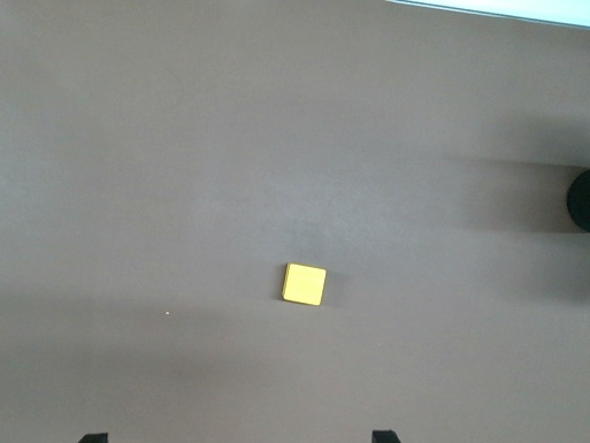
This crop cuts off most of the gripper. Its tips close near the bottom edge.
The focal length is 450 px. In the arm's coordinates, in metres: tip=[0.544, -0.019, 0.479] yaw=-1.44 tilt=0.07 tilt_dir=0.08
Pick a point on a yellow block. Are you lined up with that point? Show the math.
Yellow block: at (303, 287)
Going straight down, the gripper lands at: (259, 304)
Gap right in the picture ≈ 0.059 m
Gap up in the picture ≈ 0.028 m
Picture right, in the arm's axes = (cos(yaw), sin(yaw)) = (cos(-1.44), sin(-1.44)) = (0.130, -0.991)
Picture up, in the arm's axes = (-sin(yaw), cos(yaw)) = (0.991, 0.130)
Move = gap right · picture right + gap up · picture up = 0.059 · (0.130, -0.991) + 0.028 · (0.991, 0.130) = (0.035, -0.055) m
Goal = tip + move = (0.544, -0.019) + (0.035, -0.055) = (0.579, -0.074) m
Distance to move = √(0.035² + (-0.055)²) = 0.065 m
Lined up (within 0.02 m)? 0.065 ≥ 0.02, so no
